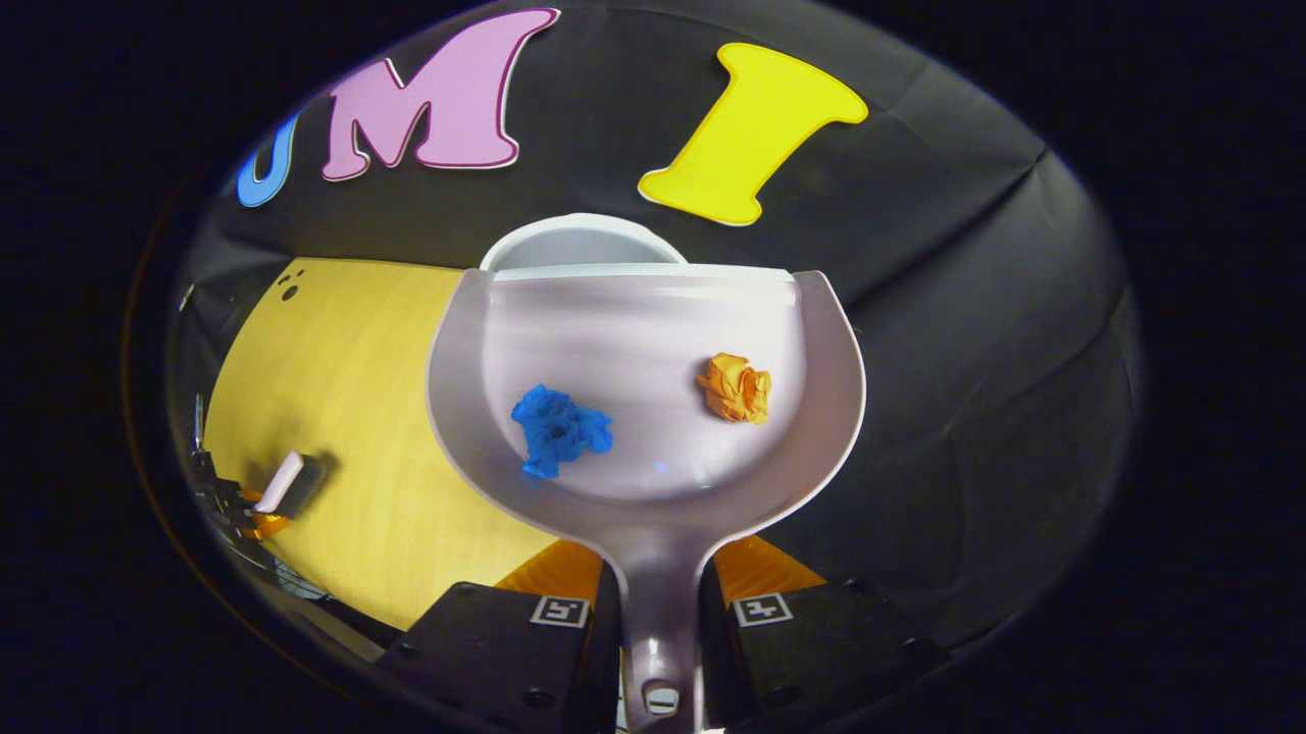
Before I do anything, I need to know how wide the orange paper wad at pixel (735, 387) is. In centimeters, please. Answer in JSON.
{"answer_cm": 3.8}
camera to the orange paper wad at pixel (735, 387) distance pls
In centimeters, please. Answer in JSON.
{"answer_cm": 16.3}
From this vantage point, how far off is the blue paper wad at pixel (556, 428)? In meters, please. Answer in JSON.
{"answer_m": 0.159}
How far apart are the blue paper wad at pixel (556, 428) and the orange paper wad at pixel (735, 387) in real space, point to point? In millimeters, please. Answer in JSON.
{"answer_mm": 94}
